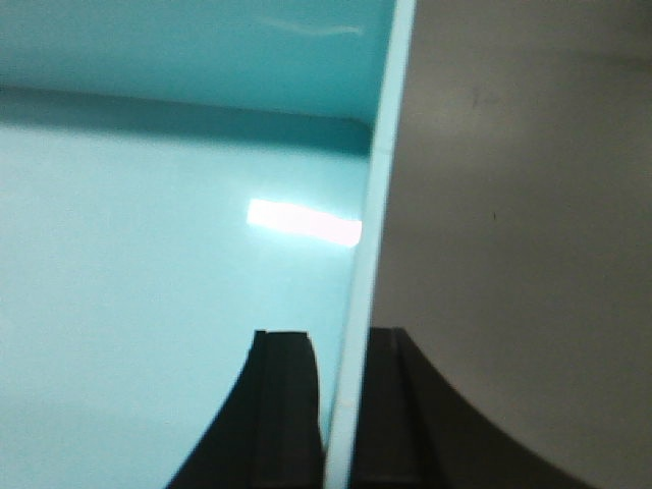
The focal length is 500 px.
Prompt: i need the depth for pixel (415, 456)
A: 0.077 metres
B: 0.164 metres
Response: A

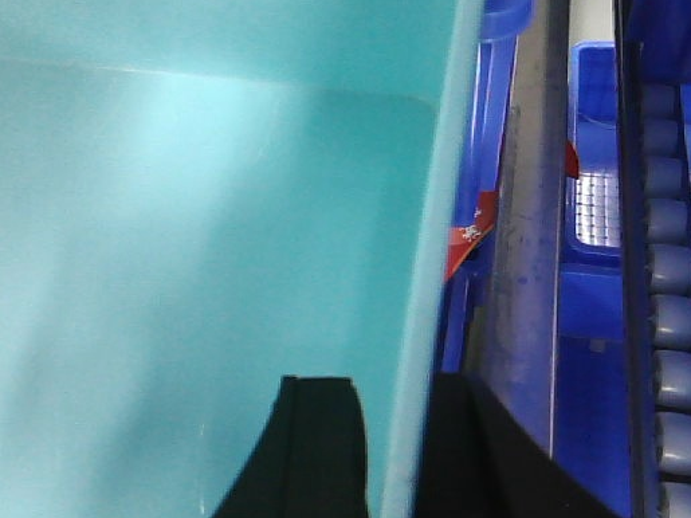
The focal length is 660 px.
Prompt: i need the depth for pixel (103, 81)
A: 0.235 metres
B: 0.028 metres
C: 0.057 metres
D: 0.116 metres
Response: A

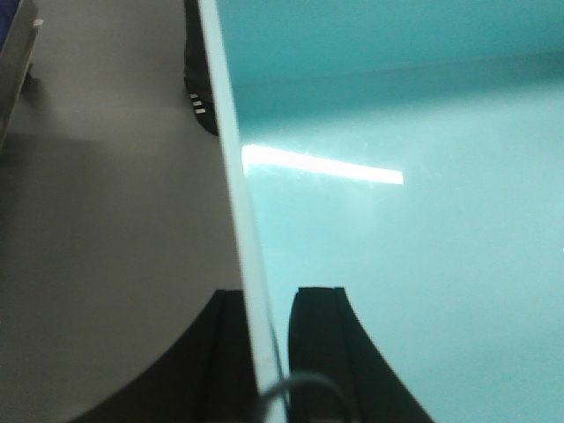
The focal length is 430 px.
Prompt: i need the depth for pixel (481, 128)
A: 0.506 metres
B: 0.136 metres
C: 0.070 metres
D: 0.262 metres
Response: D

